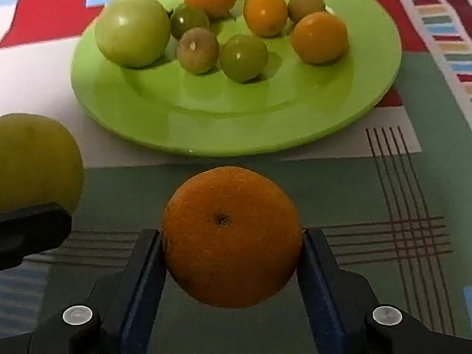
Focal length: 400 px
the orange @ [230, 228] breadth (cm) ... 3.7
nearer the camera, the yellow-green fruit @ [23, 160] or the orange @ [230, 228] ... orange
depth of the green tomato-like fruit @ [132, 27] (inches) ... 9.4
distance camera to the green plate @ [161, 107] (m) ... 0.231
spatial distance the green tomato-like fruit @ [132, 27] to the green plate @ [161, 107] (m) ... 0.055
